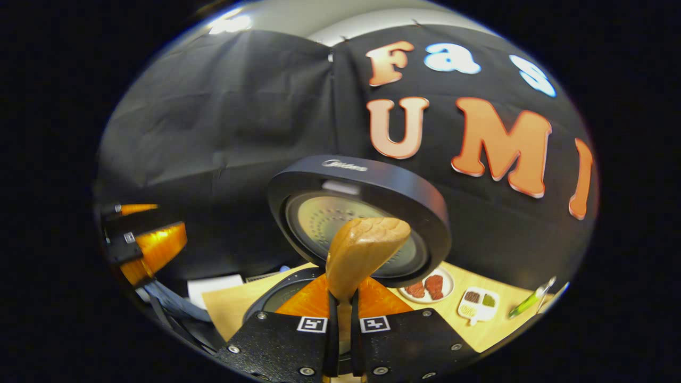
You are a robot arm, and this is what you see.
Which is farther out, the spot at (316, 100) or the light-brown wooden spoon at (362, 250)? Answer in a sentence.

That's the spot at (316, 100).

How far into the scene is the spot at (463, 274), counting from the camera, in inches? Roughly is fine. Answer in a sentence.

That's 18 inches.

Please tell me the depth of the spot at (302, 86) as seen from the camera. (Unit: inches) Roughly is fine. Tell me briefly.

About 32 inches.

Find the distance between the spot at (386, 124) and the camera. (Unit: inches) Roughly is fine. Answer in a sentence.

The spot at (386, 124) sits about 28 inches away.

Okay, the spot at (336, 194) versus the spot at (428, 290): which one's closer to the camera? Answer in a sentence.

The spot at (336, 194) is closer.

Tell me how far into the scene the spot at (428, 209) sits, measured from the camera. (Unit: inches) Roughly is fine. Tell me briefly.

Looks like 4 inches.

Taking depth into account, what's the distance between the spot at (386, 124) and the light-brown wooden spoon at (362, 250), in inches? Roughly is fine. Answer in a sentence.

I'd say 30 inches.

